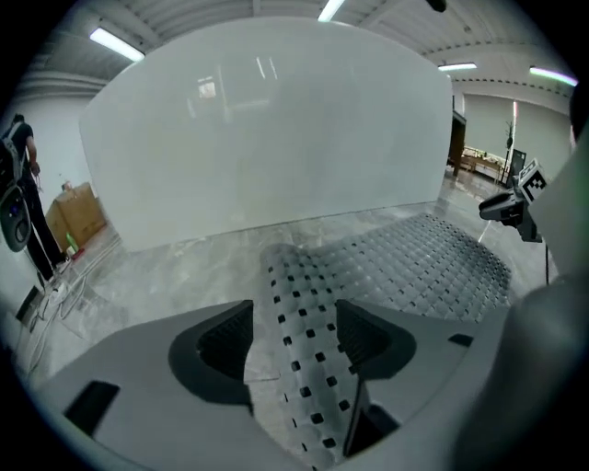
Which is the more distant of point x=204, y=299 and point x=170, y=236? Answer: point x=170, y=236
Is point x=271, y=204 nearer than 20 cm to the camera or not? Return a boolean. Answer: false
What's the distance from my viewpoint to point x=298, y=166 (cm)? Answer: 32.6 cm
